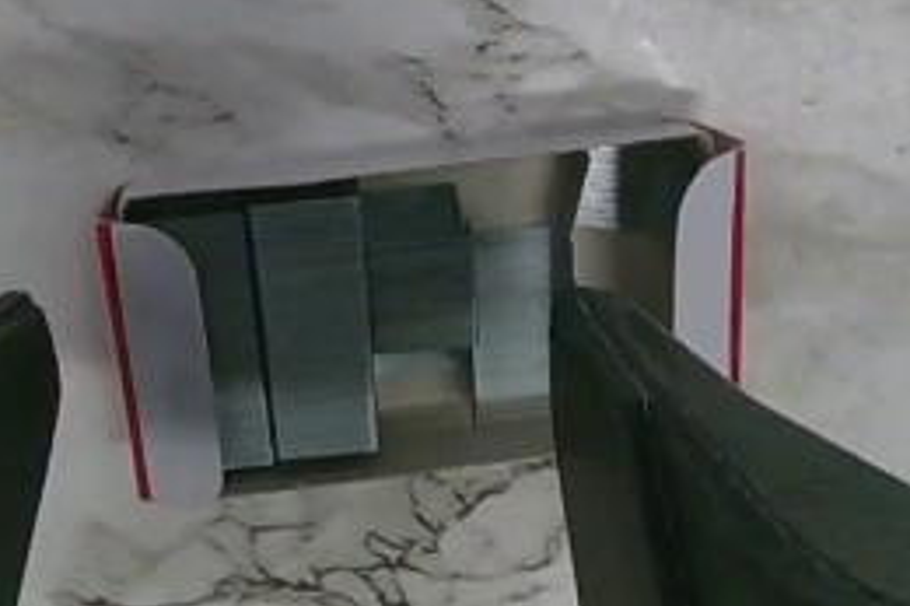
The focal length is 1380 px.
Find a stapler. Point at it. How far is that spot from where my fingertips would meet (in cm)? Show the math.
Where the fingertips would meet: pixel (299, 319), depth: about 14.9 cm
Stapler: pixel (421, 317), depth: about 16.5 cm
Forward = object depth - fingertip depth = 16.5 - 14.9 = 1.6 cm
Right of the fingertips: about 1.4 cm
Down from the fingertips: about 0.2 cm
Total distance = sqrt(forward^2 + right^2 + down^2) = sqrt(1.6^2 + 1.4^2 + 0.2^2) = 2.1 cm
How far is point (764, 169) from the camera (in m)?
0.17
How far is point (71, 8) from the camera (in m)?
0.15
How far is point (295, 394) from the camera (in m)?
0.17
